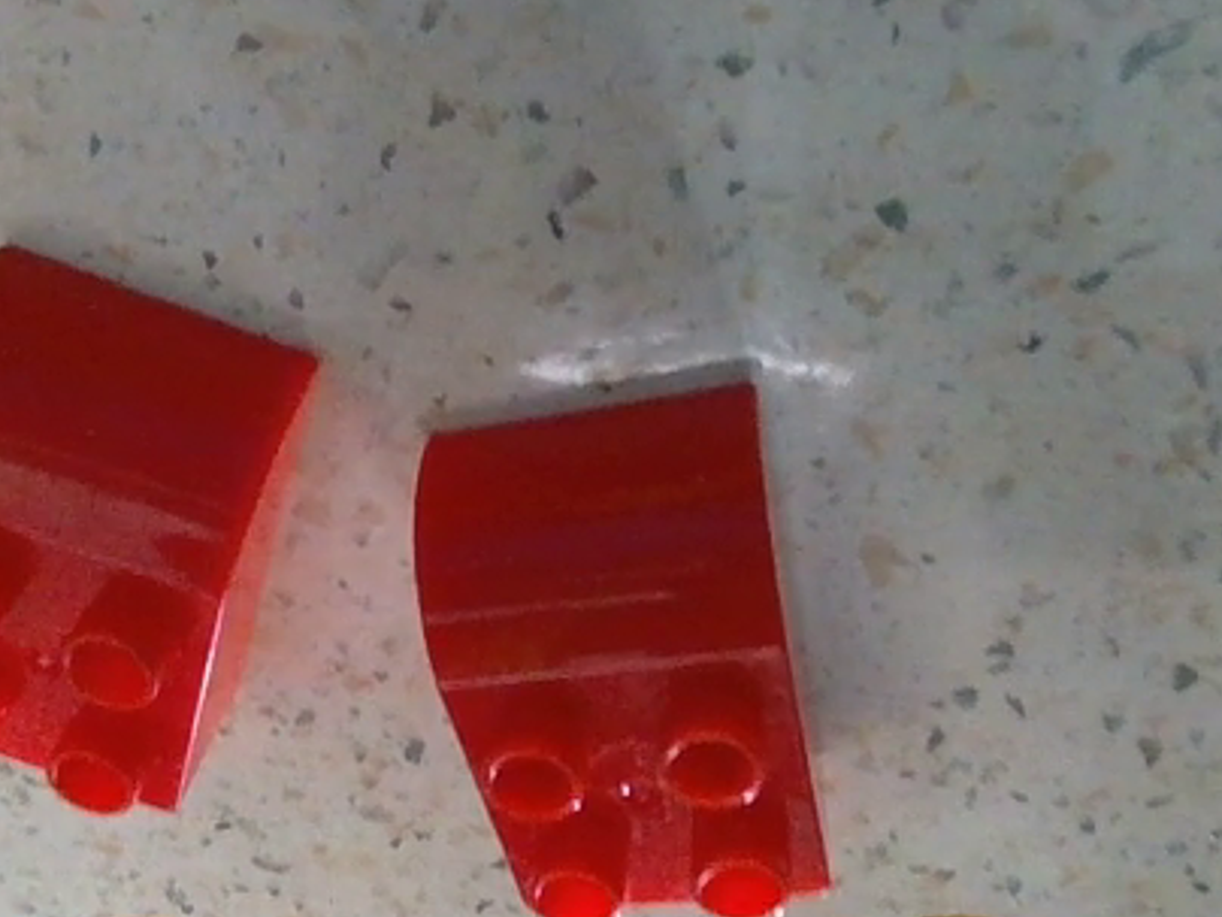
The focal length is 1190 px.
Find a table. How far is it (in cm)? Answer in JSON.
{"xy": [1066, 255], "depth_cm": 9.6}
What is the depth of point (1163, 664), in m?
0.12
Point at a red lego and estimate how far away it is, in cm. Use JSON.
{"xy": [618, 664], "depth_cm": 10.2}
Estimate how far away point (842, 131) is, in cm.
9.4
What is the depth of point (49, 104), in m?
0.10
